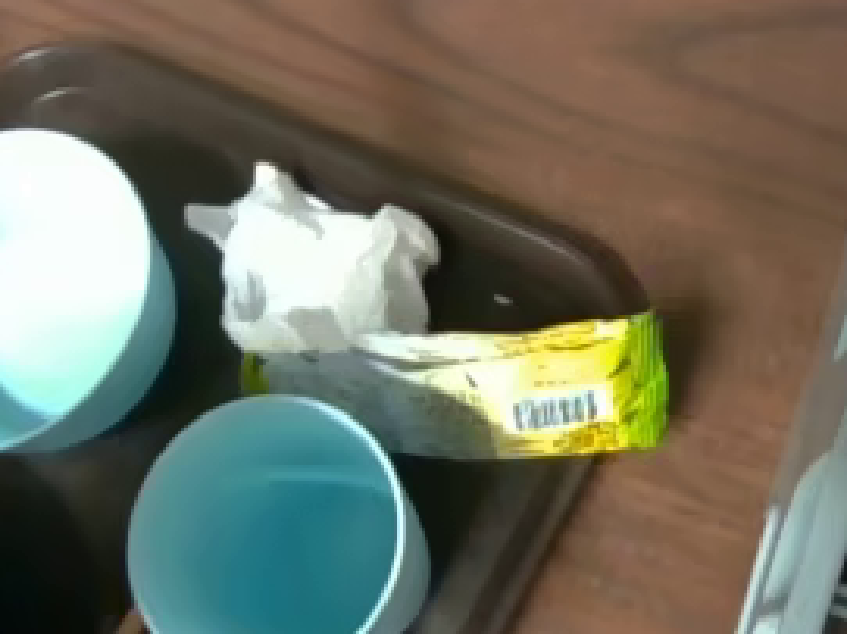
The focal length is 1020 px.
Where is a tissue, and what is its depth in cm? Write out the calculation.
Location: (326, 267)
Endpoints: (223, 257), (436, 257)
Span in the image = 436 - 223 = 213 px
Actual span: about 7.5 cm
Distance = focal length * actual span / span in the image = 1020 * 7.5 / 213 = 35.9 cm
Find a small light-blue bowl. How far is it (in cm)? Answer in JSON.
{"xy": [7, 317], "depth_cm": 39.9}
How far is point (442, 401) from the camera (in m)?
0.299
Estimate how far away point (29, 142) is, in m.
0.375
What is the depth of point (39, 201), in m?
0.392
